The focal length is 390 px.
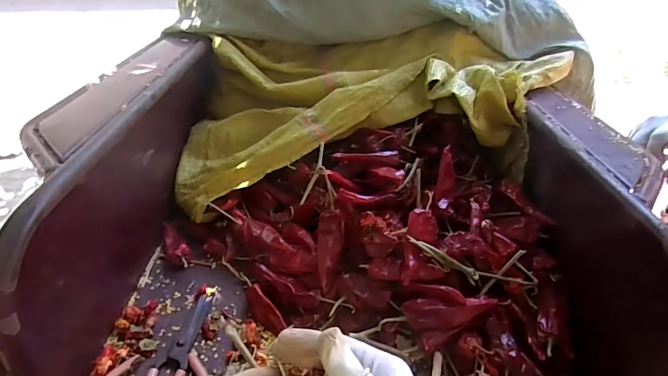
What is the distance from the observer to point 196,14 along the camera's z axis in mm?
716

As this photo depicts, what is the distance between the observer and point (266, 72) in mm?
703

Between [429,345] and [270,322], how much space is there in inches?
7.45

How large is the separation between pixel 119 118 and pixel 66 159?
9.1 cm

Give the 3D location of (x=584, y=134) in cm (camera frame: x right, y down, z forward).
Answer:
(30.6, -6.5, 48.0)

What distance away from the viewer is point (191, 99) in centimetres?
67.9

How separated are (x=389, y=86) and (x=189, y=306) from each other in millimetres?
421

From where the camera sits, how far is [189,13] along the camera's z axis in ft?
2.44

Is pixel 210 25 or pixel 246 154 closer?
pixel 246 154

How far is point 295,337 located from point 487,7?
1.931ft

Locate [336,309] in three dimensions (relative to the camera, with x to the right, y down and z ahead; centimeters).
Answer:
(0.4, 15.2, 49.3)

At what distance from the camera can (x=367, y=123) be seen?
0.61m

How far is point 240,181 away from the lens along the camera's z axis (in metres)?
0.58

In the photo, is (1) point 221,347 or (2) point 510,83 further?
(2) point 510,83

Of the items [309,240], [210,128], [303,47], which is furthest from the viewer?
[303,47]

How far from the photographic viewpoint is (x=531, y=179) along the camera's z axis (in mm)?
564

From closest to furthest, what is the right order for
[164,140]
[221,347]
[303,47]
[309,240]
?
1. [221,347]
2. [309,240]
3. [164,140]
4. [303,47]

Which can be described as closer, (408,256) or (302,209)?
(408,256)

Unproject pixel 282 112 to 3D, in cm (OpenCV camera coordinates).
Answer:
(-8.2, -12.0, 62.5)

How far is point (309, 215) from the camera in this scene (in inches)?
21.97

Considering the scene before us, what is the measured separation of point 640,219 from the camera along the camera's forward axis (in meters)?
0.35

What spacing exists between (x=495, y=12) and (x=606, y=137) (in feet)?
0.90

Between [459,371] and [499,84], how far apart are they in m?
0.38
